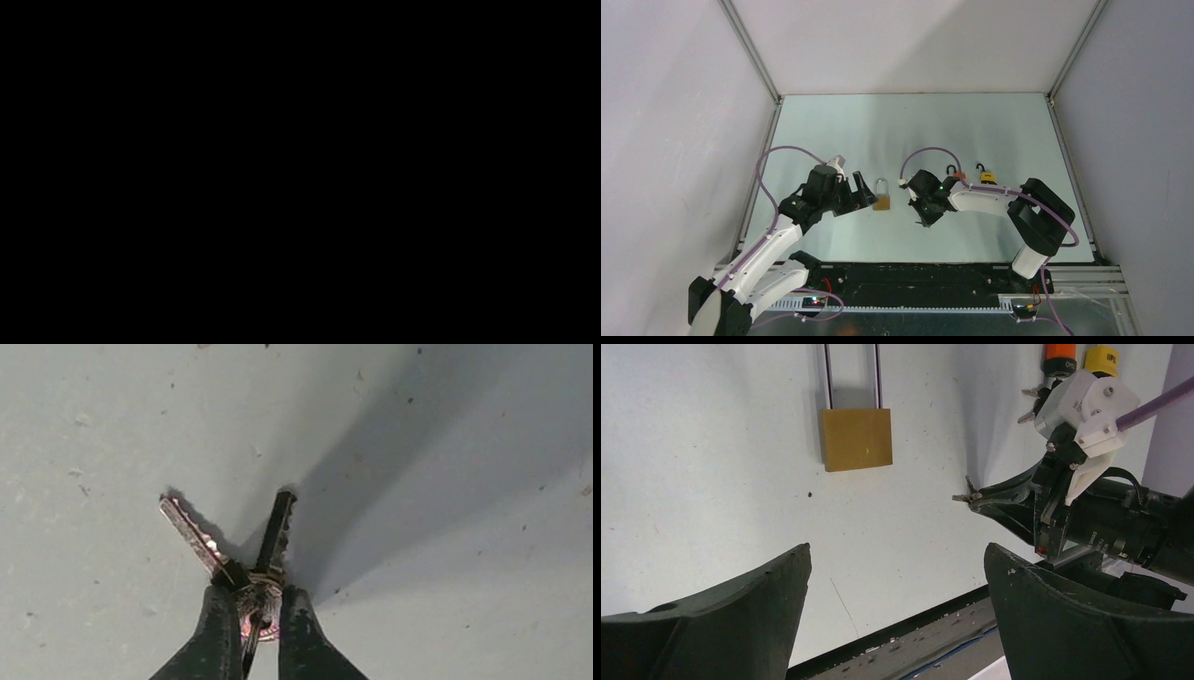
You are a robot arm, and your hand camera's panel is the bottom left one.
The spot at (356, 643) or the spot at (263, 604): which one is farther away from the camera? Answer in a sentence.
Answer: As for the spot at (356, 643) and the spot at (263, 604), the farther away is the spot at (356, 643).
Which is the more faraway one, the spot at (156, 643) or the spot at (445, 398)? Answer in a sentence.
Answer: Of the spot at (156, 643) and the spot at (445, 398), the one sitting further away is the spot at (156, 643).
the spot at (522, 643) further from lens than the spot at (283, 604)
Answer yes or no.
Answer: yes
